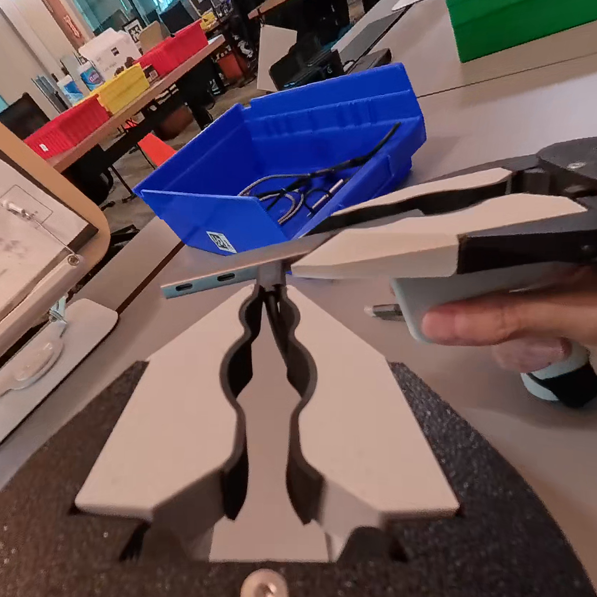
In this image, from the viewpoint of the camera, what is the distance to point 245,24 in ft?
11.173

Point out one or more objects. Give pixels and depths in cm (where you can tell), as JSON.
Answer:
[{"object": "blue bin", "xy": [205, 212], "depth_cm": 41.1}, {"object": "black cable plug", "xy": [273, 317]}, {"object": "hub", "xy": [201, 285], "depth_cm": 17.7}]

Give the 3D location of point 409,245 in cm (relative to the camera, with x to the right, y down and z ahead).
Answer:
(4.0, -1.8, 14.7)

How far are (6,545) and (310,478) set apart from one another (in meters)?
0.049

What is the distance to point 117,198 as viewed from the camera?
3.899 metres

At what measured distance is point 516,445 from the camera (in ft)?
0.688

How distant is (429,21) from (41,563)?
1.027 m

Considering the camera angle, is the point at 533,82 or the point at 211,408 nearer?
the point at 211,408

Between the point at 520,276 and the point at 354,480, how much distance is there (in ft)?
0.415

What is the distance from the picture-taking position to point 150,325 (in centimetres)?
45.3

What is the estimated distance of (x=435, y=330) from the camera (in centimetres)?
16.5

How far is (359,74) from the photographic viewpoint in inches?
17.10

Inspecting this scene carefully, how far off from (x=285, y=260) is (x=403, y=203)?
60mm

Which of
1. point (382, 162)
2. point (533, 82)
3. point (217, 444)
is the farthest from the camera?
point (533, 82)

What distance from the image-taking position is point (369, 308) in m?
0.322

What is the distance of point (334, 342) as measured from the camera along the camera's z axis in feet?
0.342

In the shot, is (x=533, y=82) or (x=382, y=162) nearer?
(x=382, y=162)

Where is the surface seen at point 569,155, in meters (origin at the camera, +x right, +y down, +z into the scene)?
(0.111, -0.058, 0.176)
